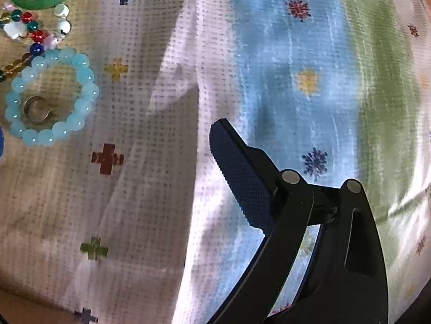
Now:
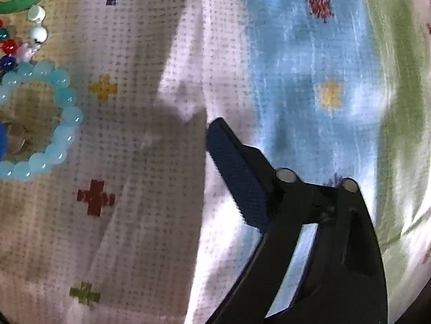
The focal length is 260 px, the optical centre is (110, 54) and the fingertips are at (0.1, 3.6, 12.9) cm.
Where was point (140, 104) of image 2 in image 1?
[145, 80]
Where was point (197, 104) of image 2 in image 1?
[190, 81]
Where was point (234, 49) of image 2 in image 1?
[222, 42]
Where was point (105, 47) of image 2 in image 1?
[118, 37]
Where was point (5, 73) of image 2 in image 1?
[34, 57]
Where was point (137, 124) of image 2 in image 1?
[142, 97]
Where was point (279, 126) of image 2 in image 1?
[260, 104]
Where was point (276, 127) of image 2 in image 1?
[258, 104]
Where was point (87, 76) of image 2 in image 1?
[103, 59]
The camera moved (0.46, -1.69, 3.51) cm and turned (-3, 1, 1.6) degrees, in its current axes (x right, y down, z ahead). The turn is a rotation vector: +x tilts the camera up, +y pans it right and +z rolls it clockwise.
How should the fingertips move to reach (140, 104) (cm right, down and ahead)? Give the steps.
In image 1: (145, 80)
Lens distortion: small
Without the rotation = (145, 80) rotated by (3, -1, -1.6) degrees = (141, 65)
Shift in y = 65 − 104 = -39 px
Pixels from centre = 65 − 54 = 11 px
Depth = (focal length × move down − pixels from centre × move ahead) ÷ shift = (260 × (-1.69) − 11 × 3.51) ÷ (-39) = (-439.4 − 38.61) ÷ (-39) = -478.01 ÷ (-39) = 12.3 cm
Right of the camera = (x − centre x) × depth ÷ focal length = (140 − 110) × 12.3 ÷ 260 = 1.4 cm
Down from the camera = (y − centre y) × depth ÷ focal length = (104 − 54) × 12.3 ÷ 260 = 2.4 cm
From the fingertips = (right, down, depth) − fingertips = (1.4, 2.4, 12.3) − (0.1, 3.6, 12.9) = (1.3, -1.2, -0.6) cm
Between the fingers? maybe
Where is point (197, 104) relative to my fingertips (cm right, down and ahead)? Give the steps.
In image 1: (190, 81)
Lens distortion: small
Without the rotation = (190, 81) rotated by (3, -1, -1.6) degrees = (185, 65)
Shift in y = 65 − 104 = -39 px
Pixels from centre = 65 − 54 = 11 px
Depth = (focal length × move down − pixels from centre × move ahead) ÷ shift = (260 × (-1.69) − 11 × 3.51) ÷ (-39) = (-439.4 − 38.61) ÷ (-39) = -478.01 ÷ (-39) = 12.3 cm
Right of the camera ≈ 4.3 cm
Down from the camera ≈ 2.5 cm
From the fingertips = (right, down, depth) − fingertips = (4.3, 2.5, 12.3) − (0.1, 3.6, 12.9) = (4.2, -1.1, -0.6) cm
Between the fingers? maybe
